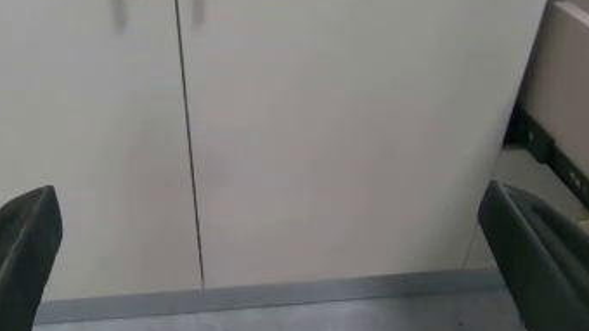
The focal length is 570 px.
The cabinet doors at [182, 84] appears at a camera distance of 0.647m.
The z-distance from the camera to the point at [508, 160] is 0.788m.
The camera sees the point at [333, 73] at a depth of 0.674m.
In this image, the depth of the point at [267, 305] is roughly 0.961m.
The depth of the point at [373, 203] is 0.799m.
